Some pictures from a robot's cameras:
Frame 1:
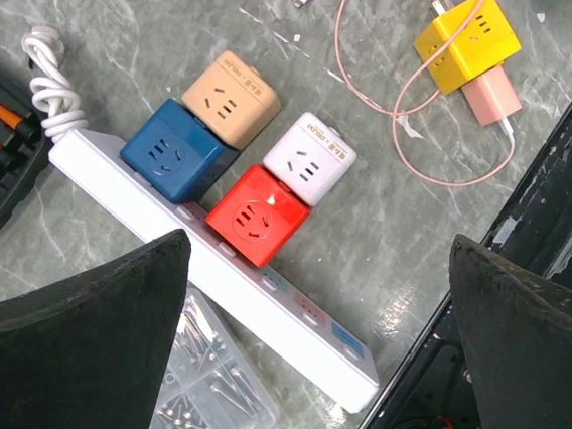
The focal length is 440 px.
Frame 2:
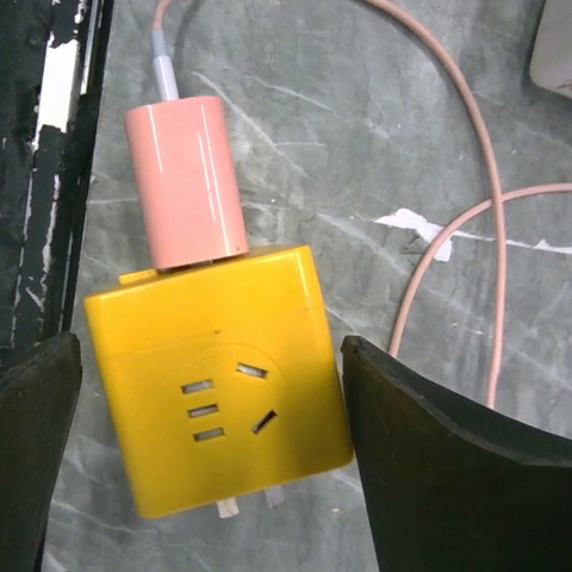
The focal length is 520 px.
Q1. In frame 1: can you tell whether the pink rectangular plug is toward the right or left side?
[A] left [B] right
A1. [B]

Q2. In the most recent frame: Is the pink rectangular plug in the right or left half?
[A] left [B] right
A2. [A]

